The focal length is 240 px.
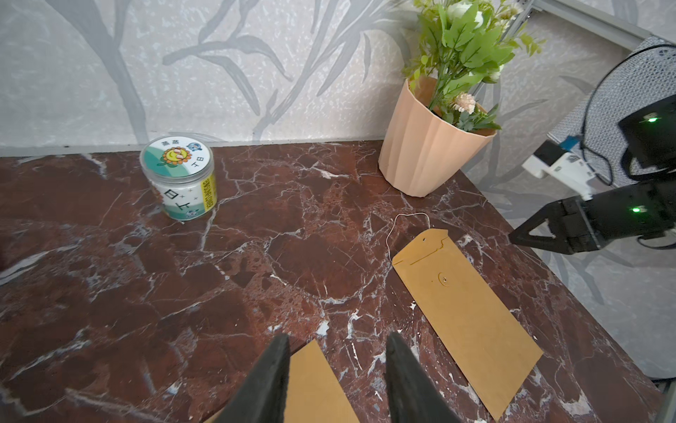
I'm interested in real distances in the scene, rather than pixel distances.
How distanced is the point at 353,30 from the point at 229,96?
27.2 cm

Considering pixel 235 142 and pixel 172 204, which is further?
pixel 235 142

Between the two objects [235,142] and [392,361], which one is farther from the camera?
[235,142]

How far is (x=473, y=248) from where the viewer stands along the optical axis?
51.9 cm

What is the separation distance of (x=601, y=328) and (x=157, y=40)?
948mm

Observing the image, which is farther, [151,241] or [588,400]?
[588,400]

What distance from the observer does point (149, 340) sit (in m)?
0.266

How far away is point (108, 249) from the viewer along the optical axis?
308 millimetres

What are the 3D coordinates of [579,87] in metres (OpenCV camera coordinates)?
(0.541, -0.255, 0.525)

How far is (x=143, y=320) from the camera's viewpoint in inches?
10.82

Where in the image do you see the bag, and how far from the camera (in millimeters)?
(465, 311), 413 millimeters

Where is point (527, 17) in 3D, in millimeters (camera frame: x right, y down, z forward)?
(462, -436, 572)

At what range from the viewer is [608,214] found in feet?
0.941

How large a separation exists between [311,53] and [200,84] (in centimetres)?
21.1

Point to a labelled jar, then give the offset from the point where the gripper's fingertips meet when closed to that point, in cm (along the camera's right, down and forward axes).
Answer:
(180, 175), offset (-20.1, -9.3, 20.9)

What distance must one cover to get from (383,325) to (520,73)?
2.258 feet

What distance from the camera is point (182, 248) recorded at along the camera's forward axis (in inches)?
13.20

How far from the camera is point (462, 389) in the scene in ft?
1.101

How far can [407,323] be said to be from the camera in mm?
370

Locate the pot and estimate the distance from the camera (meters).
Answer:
[428, 146], 0.445 meters
